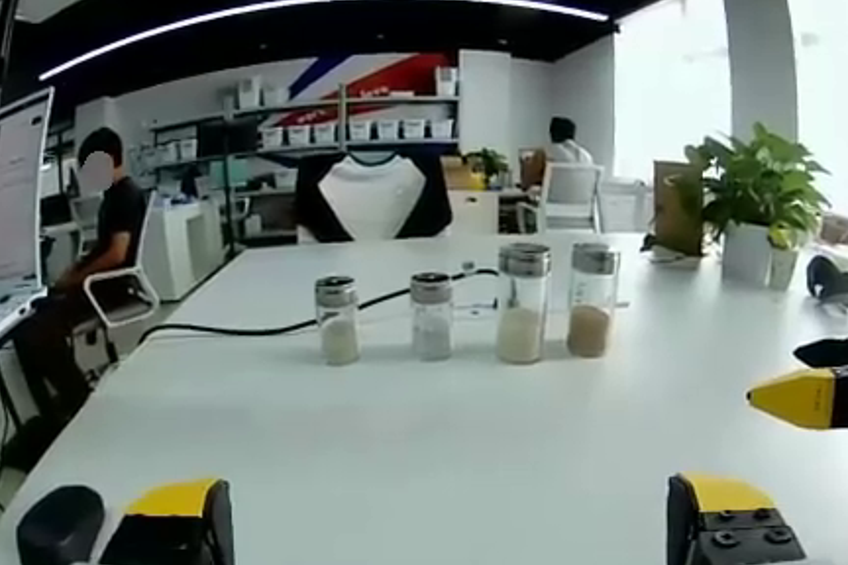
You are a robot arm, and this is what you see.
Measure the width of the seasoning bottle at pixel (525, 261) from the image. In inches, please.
around 2 in

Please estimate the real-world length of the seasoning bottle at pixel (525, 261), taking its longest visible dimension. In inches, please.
around 5 in

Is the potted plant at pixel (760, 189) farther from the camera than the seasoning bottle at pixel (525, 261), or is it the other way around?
the potted plant

